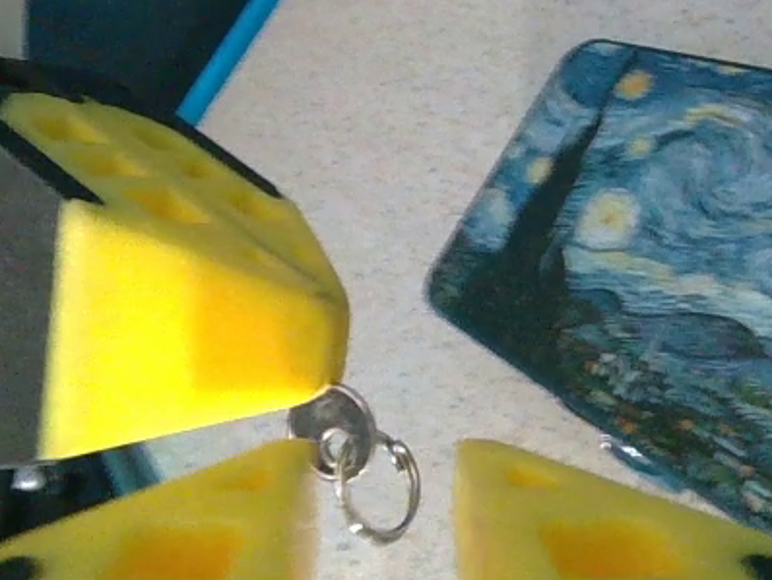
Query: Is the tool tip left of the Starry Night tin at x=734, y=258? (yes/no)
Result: yes
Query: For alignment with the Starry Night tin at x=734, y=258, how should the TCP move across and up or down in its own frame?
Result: right: 0.106 metres, down: 0.046 metres
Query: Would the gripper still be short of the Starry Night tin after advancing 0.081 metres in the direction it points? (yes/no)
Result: yes
